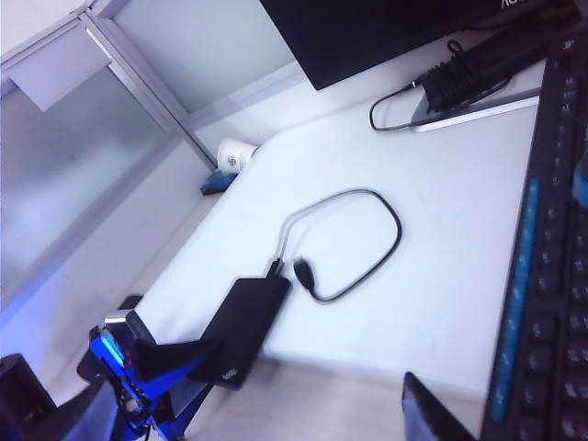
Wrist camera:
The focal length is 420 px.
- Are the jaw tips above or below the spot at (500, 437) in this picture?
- above
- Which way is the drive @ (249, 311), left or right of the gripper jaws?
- left
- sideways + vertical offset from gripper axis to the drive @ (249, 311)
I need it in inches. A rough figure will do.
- left by 2 inches, down by 9 inches
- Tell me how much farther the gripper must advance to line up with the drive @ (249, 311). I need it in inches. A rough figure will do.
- ~10 inches
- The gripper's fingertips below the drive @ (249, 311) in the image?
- yes
